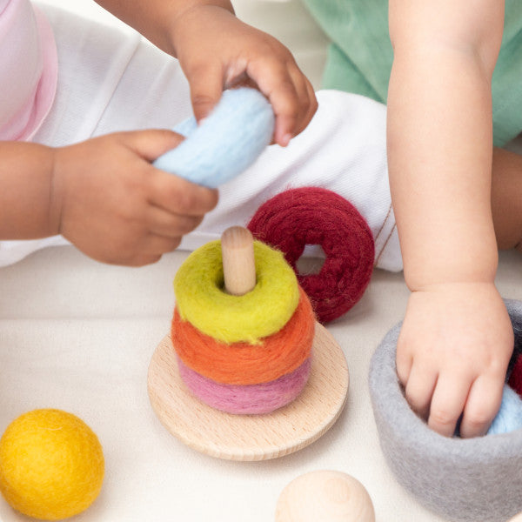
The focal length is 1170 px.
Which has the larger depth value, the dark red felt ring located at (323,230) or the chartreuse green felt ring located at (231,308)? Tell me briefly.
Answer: The dark red felt ring is the farther one.
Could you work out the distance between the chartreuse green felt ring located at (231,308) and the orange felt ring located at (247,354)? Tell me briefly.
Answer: Roughly 1.1 in.
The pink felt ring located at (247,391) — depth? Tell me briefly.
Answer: Maybe 26.6 in.
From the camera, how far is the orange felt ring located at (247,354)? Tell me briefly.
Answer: About 26.0 in from the camera.
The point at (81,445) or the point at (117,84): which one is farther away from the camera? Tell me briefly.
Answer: The more distant is the point at (117,84).
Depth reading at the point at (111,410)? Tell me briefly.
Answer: Depth: 28.6 in.
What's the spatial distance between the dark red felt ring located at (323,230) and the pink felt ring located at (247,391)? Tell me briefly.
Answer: Roughly 5.4 in.
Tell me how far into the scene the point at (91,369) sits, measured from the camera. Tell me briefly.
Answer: It's roughly 29.6 in from the lens.
